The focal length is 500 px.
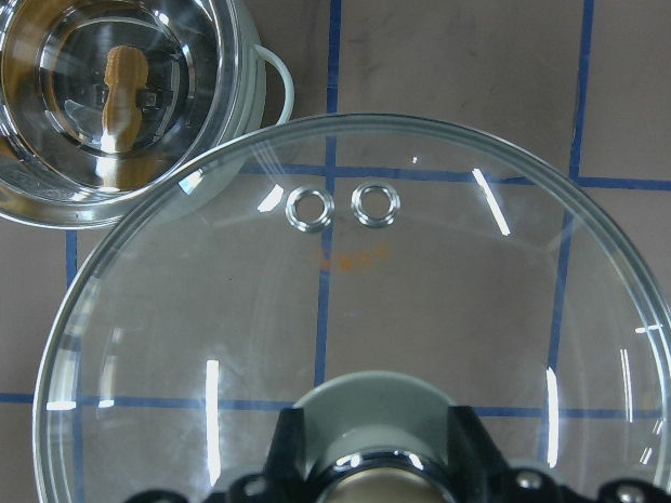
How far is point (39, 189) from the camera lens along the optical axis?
373mm

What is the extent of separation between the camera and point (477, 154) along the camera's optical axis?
19.5 cm

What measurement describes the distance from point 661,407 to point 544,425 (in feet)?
1.097

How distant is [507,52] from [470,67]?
0.121 ft

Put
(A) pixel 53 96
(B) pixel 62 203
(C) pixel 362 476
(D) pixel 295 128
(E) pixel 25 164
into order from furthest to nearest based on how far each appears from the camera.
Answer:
(A) pixel 53 96 > (E) pixel 25 164 > (B) pixel 62 203 > (D) pixel 295 128 > (C) pixel 362 476

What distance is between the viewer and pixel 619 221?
48.6cm

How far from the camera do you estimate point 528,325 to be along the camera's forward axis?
47.4 centimetres

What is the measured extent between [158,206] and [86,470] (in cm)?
10.8

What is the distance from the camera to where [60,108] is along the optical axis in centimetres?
42.5

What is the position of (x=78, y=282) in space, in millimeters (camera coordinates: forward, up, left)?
(185, -12, 94)

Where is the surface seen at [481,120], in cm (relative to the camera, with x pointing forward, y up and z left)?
(47.1, 12.4, -13.8)

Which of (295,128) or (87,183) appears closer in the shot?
(295,128)

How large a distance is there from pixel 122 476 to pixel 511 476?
16.7cm

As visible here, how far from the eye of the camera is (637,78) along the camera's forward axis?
18.37 inches

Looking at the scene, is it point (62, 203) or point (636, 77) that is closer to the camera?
point (62, 203)

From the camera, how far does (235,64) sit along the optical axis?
336mm

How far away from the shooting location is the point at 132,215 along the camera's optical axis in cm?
18.6

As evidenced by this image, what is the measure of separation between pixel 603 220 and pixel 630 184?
35.1 centimetres

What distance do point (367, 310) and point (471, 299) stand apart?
0.099 m

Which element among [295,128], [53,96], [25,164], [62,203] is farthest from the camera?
[53,96]

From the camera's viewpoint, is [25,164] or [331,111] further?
[331,111]

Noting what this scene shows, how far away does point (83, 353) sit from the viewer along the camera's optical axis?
19.5cm

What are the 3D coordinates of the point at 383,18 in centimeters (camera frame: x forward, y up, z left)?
(45.6, 21.4, -4.4)
